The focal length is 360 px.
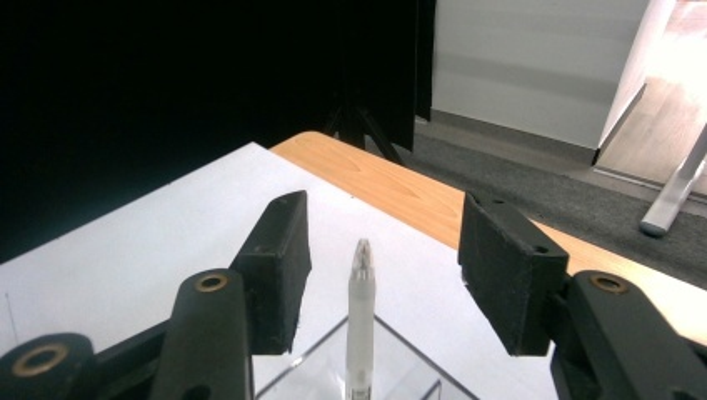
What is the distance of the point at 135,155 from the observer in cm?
75.6

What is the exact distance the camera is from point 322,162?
482 millimetres

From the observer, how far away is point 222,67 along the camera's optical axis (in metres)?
0.850

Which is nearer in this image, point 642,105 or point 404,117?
point 404,117

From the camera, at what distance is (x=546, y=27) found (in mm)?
1298

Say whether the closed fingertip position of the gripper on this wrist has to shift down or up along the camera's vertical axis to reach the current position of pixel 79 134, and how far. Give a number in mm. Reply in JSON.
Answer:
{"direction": "up", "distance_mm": 127}

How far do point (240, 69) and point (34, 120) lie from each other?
0.430 metres

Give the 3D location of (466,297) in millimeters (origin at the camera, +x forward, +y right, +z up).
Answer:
(275, 86, -75)

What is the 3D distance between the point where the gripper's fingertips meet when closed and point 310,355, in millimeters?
68

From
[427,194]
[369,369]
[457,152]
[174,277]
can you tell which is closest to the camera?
[369,369]

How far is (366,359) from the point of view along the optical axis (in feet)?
0.486

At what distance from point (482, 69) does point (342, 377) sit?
161.8cm

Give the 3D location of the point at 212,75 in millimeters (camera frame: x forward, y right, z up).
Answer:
(837, -325, 286)

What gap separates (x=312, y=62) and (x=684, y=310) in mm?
1015

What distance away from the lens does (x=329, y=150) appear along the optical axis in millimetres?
506

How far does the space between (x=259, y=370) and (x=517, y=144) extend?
160.1 cm

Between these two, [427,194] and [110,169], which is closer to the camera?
[427,194]

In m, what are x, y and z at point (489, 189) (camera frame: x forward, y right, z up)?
(1.415, 0.534, 0.039)

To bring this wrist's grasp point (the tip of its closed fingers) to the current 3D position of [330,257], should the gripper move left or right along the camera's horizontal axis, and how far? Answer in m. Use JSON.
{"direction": "left", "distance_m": 0.028}

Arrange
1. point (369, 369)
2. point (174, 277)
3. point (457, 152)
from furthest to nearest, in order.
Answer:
point (457, 152) → point (174, 277) → point (369, 369)

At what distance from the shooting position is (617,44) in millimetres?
1186

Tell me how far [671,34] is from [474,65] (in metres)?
2.040

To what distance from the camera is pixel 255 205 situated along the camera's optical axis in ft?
1.276

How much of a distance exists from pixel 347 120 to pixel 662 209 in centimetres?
107.9

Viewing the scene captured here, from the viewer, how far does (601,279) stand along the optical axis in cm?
6.6

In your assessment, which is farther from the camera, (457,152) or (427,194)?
(457,152)

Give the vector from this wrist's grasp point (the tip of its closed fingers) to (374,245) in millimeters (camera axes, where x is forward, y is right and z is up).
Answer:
(214, 11, -35)
